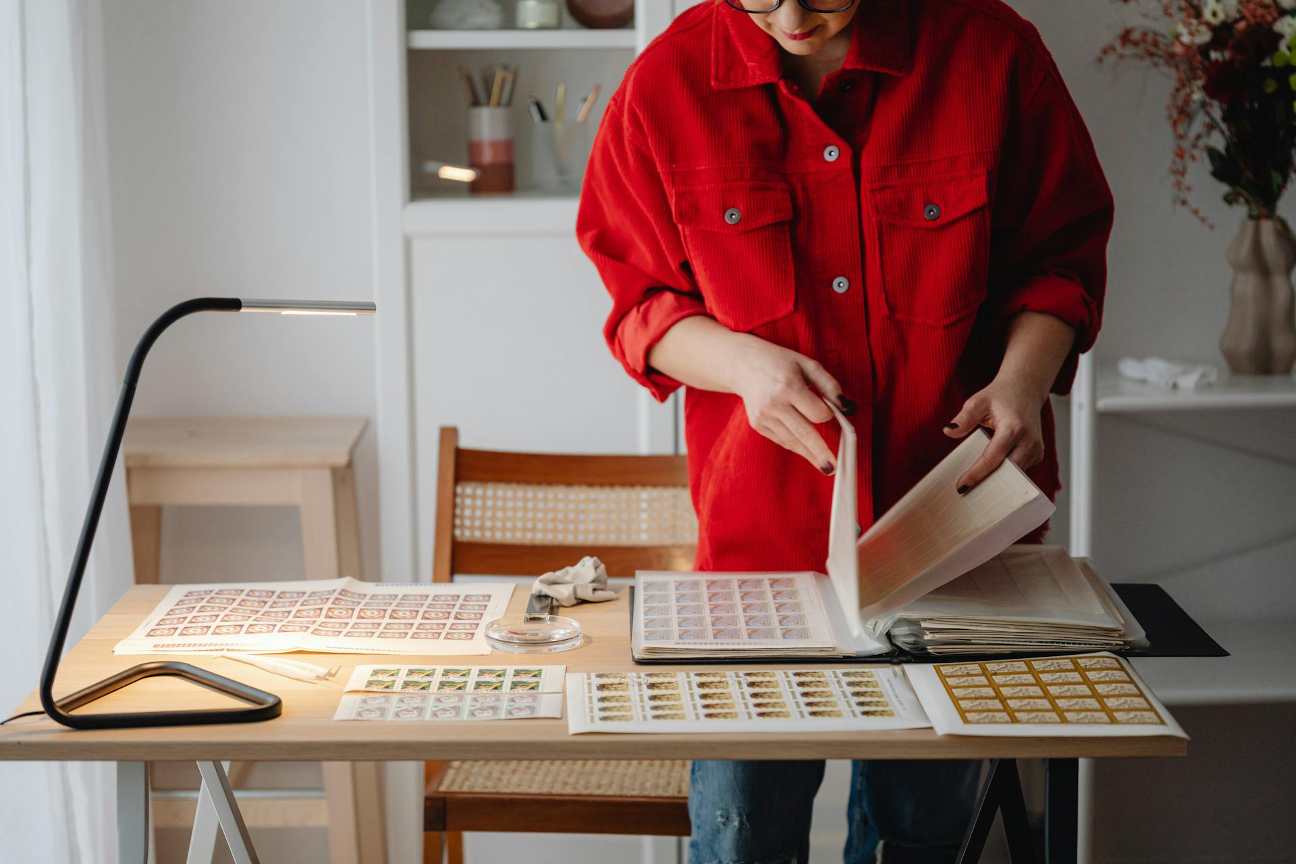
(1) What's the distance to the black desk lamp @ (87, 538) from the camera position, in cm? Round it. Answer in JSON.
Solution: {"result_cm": 168}
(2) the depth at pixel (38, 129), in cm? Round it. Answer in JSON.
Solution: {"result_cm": 233}
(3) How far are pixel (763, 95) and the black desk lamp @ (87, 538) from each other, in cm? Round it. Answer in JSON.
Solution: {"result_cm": 82}
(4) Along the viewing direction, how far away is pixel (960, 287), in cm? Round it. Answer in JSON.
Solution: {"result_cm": 193}
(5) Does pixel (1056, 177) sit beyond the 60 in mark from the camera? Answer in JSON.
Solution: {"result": true}
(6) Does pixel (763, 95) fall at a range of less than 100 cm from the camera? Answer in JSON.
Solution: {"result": false}
